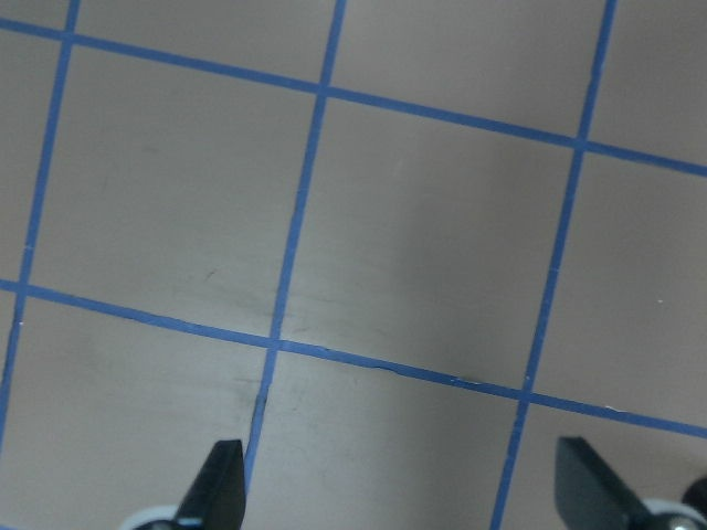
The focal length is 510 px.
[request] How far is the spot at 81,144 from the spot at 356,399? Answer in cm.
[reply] 34.8 centimetres
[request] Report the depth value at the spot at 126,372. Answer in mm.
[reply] 480 millimetres
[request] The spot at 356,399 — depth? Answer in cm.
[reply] 47.9 centimetres
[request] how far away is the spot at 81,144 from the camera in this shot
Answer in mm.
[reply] 470 millimetres
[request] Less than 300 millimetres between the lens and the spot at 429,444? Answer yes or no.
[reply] no
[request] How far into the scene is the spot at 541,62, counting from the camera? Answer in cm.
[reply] 46.3 centimetres
